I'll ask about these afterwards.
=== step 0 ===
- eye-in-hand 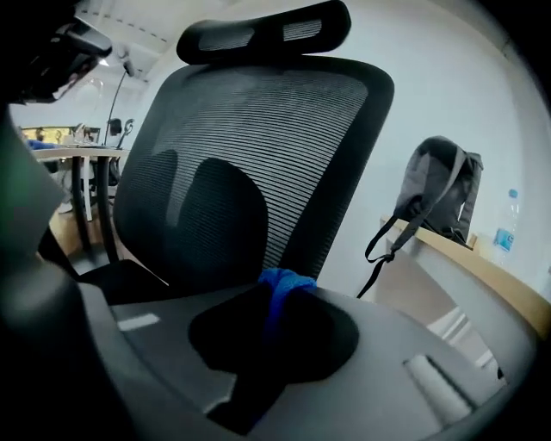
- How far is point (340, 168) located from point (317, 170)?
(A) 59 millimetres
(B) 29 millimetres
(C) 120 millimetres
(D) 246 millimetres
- B
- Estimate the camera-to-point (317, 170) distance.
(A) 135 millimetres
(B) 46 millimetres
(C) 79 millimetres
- A
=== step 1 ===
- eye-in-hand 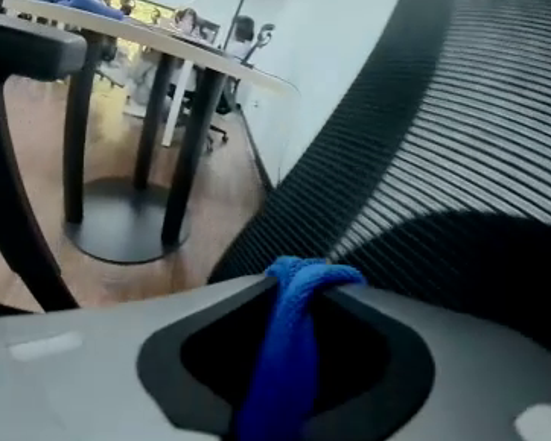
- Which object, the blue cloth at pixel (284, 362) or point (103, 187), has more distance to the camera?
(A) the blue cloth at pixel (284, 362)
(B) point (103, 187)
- B
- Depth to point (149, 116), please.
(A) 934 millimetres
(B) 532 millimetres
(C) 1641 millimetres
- A
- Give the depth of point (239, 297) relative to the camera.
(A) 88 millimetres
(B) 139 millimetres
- A
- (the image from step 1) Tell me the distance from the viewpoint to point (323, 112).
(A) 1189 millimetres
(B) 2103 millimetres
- A
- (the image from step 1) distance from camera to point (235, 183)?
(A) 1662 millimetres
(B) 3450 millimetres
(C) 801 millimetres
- A
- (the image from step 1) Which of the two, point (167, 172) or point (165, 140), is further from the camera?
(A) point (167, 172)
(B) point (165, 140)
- B
